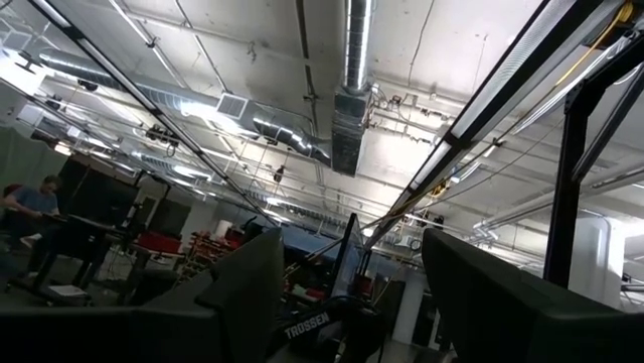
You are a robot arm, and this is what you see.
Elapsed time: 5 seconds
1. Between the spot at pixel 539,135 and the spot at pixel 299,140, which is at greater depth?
the spot at pixel 299,140
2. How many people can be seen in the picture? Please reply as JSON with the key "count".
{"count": 1}
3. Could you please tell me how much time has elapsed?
5 seconds
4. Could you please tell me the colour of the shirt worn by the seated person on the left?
Blue
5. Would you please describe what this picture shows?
A tilted, upward view from a gripper with black fingers shows a workshop with ducts, pipes and lights on a pale ceiling, and a person seated on the left.
